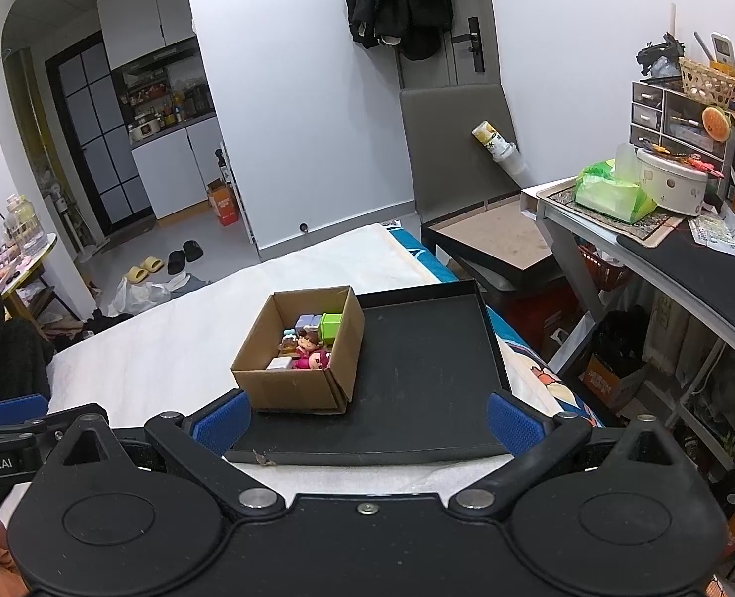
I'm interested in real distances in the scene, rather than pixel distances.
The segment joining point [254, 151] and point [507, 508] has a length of 70.7 inches.
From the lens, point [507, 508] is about 2.1 inches away.
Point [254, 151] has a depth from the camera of 62.8 inches.
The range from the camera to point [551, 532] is 1.7 inches.
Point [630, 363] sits 28.0 inches from the camera.
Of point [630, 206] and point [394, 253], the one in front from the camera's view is point [630, 206].
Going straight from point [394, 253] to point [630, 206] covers 21.5 inches.
